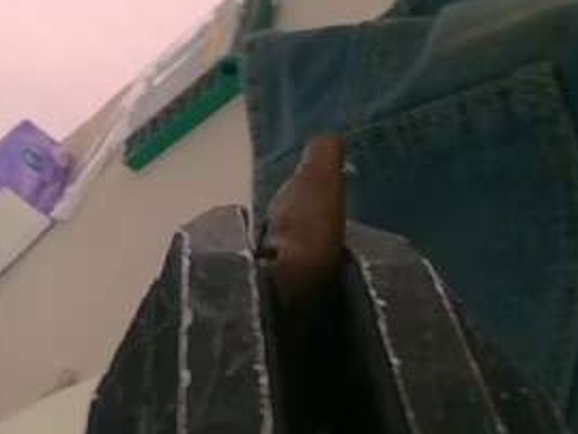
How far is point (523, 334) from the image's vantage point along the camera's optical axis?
254 millimetres

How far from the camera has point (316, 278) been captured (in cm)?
8.0

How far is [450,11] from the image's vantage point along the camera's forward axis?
31.7 cm

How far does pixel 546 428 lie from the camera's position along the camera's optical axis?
0.218 feet

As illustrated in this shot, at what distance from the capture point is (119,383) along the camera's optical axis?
2.60 inches

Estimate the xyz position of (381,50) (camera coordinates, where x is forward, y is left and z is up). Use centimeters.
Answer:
(34.1, -3.7, 6.8)

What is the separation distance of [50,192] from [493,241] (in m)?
0.563

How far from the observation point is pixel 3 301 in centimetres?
71.7

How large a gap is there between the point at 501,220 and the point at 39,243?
1.799ft

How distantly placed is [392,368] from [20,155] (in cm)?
74.2

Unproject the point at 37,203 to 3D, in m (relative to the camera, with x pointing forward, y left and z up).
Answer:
(0.739, 0.226, 0.012)

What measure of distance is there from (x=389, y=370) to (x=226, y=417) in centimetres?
1.4

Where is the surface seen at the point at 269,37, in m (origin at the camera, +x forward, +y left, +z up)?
(0.398, 0.010, 0.086)

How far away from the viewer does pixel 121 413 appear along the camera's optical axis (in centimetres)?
6.3

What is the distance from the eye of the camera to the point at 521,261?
26.8 centimetres

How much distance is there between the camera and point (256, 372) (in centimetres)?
6.4
